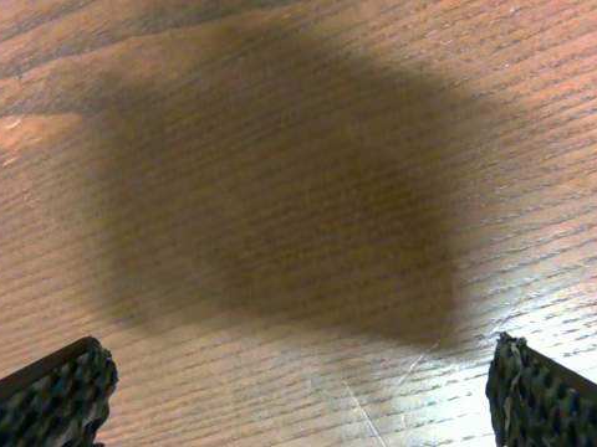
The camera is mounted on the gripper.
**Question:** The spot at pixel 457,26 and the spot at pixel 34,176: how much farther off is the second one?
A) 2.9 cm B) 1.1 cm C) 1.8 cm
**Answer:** A

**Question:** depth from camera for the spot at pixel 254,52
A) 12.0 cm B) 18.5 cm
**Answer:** A

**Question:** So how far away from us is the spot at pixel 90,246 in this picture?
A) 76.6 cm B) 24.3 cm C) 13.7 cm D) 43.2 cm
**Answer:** C

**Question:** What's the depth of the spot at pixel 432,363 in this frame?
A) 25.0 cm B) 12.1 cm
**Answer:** B

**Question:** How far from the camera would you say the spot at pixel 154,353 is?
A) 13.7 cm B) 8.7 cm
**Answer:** A

